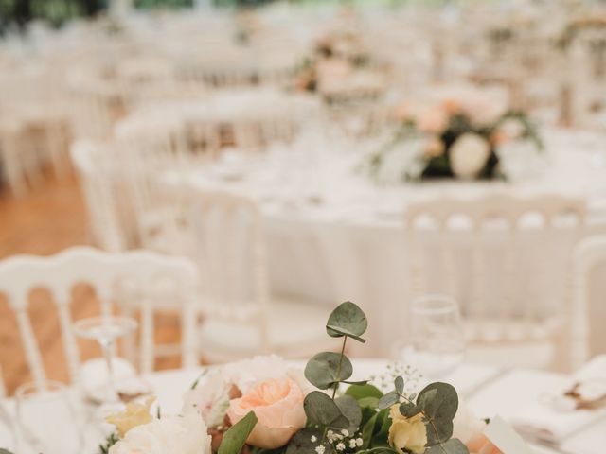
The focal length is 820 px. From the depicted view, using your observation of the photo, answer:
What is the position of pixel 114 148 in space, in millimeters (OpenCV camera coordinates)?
(-880, -364, 3838)

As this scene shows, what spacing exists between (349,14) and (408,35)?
2.51ft

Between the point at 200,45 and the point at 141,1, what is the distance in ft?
17.8

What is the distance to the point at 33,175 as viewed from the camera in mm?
7871

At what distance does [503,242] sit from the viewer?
2596mm

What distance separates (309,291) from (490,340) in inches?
31.5

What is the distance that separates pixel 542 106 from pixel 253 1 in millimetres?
7128

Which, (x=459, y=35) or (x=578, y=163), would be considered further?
(x=459, y=35)

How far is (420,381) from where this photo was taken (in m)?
1.32

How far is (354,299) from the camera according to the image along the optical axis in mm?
2789

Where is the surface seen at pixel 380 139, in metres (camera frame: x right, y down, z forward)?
(0.38, -0.44, 4.10)

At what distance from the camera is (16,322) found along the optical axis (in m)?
4.36

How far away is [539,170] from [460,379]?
177 cm

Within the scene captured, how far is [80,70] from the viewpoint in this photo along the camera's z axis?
737cm

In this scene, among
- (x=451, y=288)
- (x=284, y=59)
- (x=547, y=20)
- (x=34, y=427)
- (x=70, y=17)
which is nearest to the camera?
(x=34, y=427)

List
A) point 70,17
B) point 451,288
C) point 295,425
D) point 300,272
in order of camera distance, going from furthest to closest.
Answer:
point 70,17 → point 300,272 → point 451,288 → point 295,425

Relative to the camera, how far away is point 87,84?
6.30 metres

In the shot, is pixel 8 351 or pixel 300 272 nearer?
pixel 300 272

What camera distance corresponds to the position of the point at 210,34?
10711 mm

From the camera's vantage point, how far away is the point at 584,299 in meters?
2.01

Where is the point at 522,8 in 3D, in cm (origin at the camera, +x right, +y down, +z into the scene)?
(283, -281, 1062)

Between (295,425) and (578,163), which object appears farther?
(578,163)

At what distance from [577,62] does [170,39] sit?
662 cm
